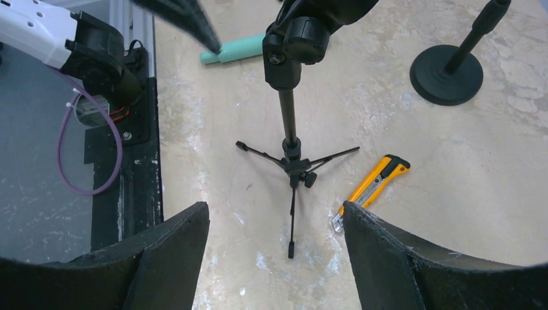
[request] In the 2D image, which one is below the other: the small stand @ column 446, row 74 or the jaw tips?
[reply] The jaw tips.
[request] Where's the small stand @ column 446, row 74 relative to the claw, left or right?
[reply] Right.
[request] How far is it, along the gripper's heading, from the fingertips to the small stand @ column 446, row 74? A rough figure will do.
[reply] 319 millimetres.
